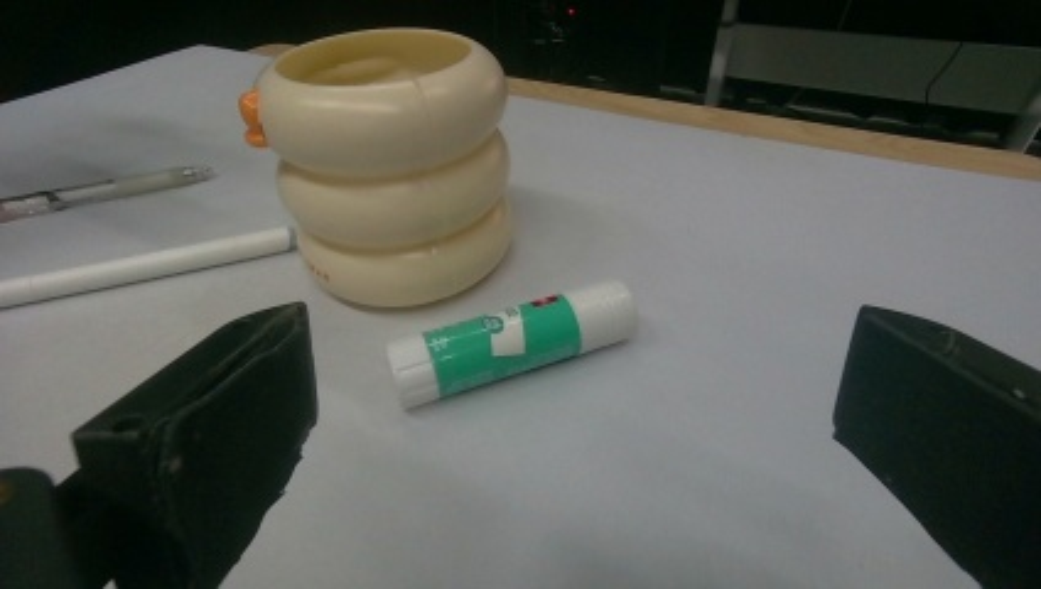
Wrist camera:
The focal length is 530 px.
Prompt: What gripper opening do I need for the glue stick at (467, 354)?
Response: 24 mm

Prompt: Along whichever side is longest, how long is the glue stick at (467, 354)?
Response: 95 mm

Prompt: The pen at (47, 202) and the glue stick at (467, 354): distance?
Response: 303 mm

